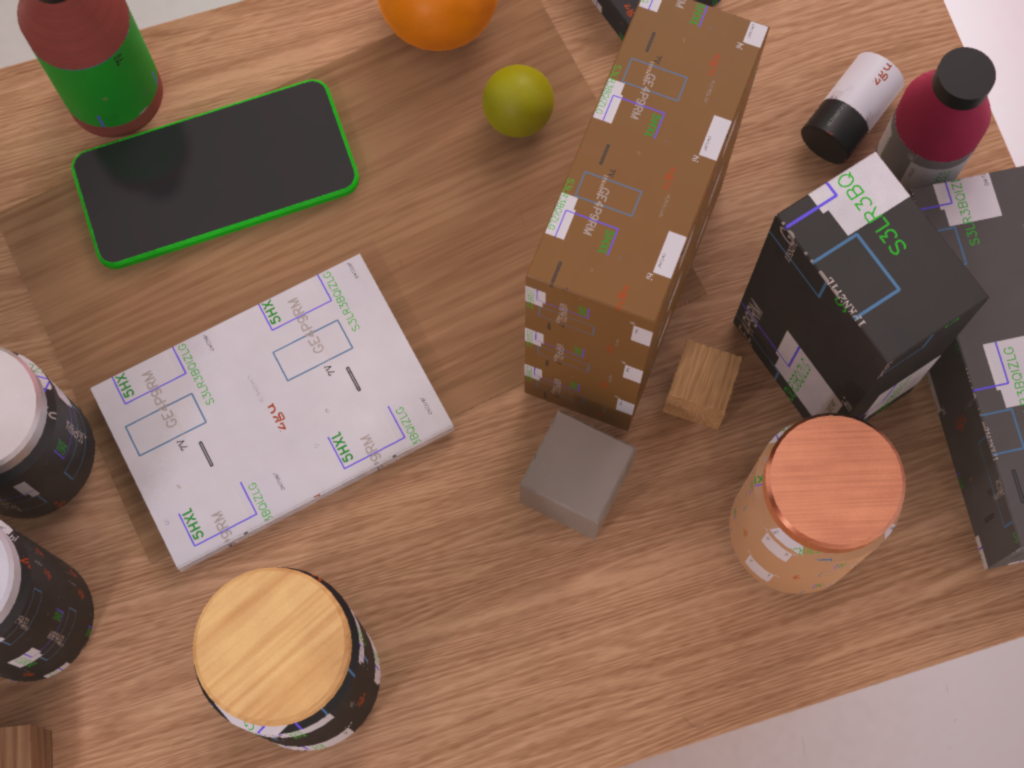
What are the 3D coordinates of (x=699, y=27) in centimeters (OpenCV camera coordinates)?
(9.0, -17.2, 78.9)

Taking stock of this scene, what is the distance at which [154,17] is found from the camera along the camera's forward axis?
1758 millimetres

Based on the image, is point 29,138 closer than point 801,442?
No

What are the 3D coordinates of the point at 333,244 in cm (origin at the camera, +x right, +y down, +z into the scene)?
(-10.6, -8.3, 97.1)

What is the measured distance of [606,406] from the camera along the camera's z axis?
90.6 cm

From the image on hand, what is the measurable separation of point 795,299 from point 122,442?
38.5 cm

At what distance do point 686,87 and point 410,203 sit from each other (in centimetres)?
24.7

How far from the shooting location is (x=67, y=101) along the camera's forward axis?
0.956 meters

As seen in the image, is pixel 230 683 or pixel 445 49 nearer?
pixel 230 683

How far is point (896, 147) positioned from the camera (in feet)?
2.977

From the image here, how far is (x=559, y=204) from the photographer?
76.4 cm

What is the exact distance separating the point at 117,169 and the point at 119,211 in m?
0.027

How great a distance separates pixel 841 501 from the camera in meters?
0.796

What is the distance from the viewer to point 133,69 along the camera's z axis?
938 millimetres

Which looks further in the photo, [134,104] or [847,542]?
[134,104]

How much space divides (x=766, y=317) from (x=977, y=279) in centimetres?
11.6

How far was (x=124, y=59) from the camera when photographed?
0.922 meters
